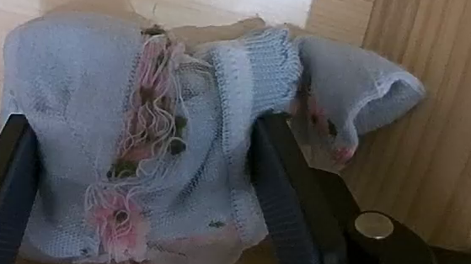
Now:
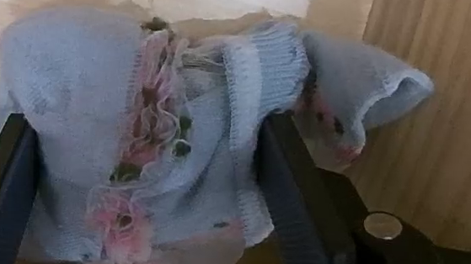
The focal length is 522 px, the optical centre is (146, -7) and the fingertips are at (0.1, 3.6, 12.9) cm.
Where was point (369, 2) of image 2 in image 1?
[368, 12]
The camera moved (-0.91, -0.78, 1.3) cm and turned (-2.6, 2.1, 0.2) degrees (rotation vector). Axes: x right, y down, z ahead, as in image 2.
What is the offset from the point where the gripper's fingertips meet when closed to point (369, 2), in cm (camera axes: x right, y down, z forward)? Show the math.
Same point in image 1: (368, 12)
Lens distortion: large, but it has little effect on this depth
Without the rotation = (368, 12) rotated by (2.6, -2.1, -0.2) degrees = (346, -13)
Disparity in x = 346 - 369 = -23 px
Pixels from centre = 346 - 146 = 200 px
Depth = (focal length × move right - pixels from centre × move ahead) / disparity = (522 × (-0.91) - 200 × 1.3) / (-23) = (-475.02 - 260) / (-23) = -735.02 / (-23) = 32.0 cm
Right of the camera ≈ 14.6 cm
Down from the camera ≈ 0.6 cm
Offset = (right, down, depth) - fingertips = (14.6, 0.6, 32.0) - (0.1, 3.6, 12.9) = (14.5, -3.0, 19.1) cm
Between the fingers? no
